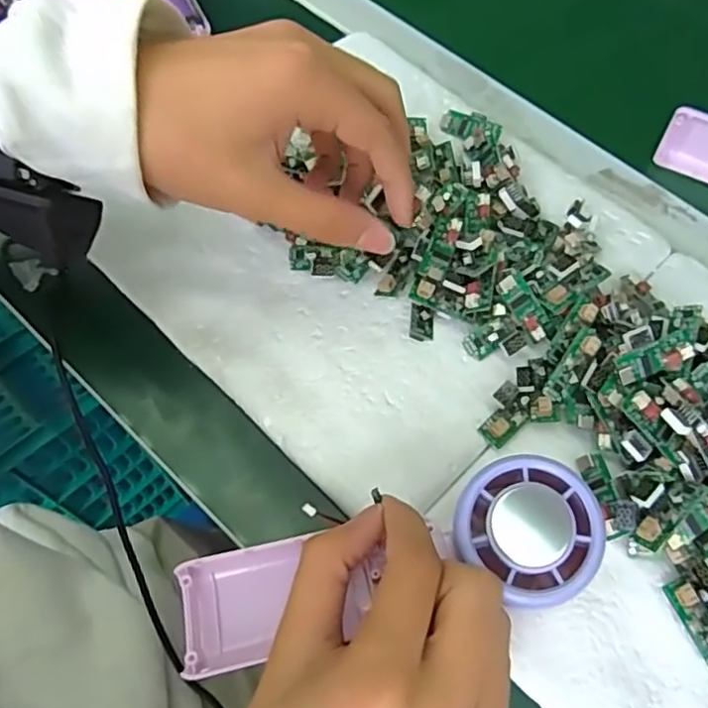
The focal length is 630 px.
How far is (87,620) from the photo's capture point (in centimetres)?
34.1

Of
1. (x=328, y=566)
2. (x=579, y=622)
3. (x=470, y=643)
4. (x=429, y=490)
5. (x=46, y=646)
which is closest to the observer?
(x=470, y=643)

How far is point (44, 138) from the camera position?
0.251 m

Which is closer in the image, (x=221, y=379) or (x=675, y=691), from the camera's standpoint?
(x=675, y=691)

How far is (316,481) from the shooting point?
0.983 feet

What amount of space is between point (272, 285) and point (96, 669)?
8.47 inches

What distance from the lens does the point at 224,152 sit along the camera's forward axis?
0.818ft

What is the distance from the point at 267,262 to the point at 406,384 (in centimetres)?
10.7

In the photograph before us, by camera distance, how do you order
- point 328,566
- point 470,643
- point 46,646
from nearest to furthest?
point 470,643 < point 328,566 < point 46,646

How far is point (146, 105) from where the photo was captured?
242mm

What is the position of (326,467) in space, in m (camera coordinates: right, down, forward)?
(-0.012, 0.054, 0.301)

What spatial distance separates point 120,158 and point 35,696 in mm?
251

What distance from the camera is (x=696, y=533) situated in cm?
26.3

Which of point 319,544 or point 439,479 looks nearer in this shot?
point 319,544

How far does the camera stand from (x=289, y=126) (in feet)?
0.841

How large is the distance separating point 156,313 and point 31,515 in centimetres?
17.9

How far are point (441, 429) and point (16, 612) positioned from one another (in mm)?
228

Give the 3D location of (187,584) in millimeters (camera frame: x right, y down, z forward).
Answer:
(-65, 91, 256)

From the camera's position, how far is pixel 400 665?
0.186 m

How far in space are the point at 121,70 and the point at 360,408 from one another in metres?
0.173

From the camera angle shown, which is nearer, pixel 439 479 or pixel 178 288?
pixel 439 479

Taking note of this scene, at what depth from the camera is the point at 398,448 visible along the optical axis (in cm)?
30.3

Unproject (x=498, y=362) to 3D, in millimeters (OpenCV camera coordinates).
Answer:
(76, 5, 321)
